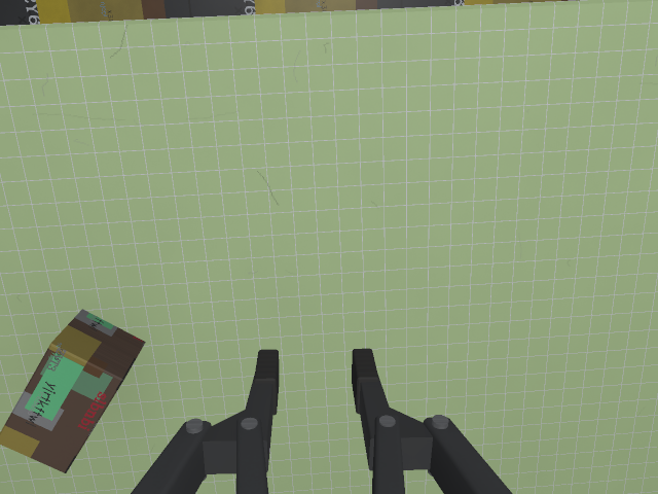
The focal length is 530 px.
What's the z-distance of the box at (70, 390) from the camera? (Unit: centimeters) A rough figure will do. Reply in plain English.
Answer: Seen from the camera, the box at (70, 390) lies at a depth of 26 cm.
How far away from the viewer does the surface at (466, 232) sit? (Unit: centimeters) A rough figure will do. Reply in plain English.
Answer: The surface at (466, 232) lies at roughly 29 cm from the camera.
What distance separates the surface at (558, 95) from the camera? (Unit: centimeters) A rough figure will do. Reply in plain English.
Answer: The z-distance from the camera to the surface at (558, 95) is 27 cm.
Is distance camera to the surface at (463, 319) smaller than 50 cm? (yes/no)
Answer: Yes
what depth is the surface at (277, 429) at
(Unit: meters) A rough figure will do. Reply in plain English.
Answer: From the lens, the surface at (277, 429) is about 0.32 m away.
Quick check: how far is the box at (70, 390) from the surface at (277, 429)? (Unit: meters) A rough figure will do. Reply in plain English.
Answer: The estimated distance from the surface at (277, 429) to the box at (70, 390) is 0.12 m.
